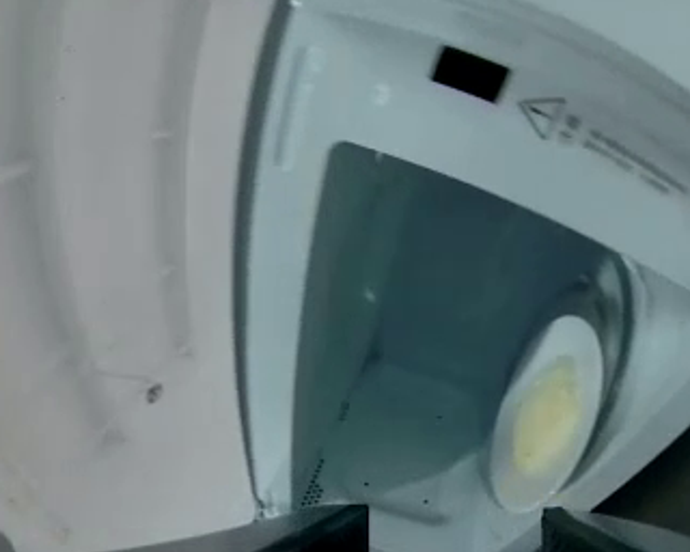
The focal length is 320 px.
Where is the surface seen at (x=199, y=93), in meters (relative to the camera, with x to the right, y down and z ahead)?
(-1.569, -1.895, 3.405)

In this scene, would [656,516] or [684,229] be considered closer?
[684,229]

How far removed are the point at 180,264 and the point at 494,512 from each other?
4.33 metres

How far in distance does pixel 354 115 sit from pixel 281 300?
81 millimetres

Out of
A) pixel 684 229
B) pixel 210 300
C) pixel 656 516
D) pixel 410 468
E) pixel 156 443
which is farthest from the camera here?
pixel 210 300

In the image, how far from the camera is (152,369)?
152.31 inches

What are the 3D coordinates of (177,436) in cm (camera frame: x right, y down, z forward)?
(-204.9, 172.8, 355.5)

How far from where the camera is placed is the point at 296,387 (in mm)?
174

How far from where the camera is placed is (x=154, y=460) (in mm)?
3282

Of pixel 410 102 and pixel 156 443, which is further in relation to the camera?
pixel 156 443

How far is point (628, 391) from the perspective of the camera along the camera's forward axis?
0.13 meters

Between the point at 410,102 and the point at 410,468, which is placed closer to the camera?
the point at 410,102

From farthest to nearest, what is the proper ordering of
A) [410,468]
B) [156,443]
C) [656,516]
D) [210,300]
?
[210,300]
[156,443]
[410,468]
[656,516]

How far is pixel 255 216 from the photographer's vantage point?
0.14 m

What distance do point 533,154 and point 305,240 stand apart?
3.47 inches

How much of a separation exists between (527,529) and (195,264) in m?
4.55

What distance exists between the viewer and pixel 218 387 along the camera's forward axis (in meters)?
4.19

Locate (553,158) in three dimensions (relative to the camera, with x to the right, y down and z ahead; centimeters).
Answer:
(6.2, -4.1, 9.0)

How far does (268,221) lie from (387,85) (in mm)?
66

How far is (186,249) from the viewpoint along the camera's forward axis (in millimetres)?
4041

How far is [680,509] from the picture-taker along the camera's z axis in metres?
0.09

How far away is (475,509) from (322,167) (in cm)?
33.1

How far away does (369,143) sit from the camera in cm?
11.1
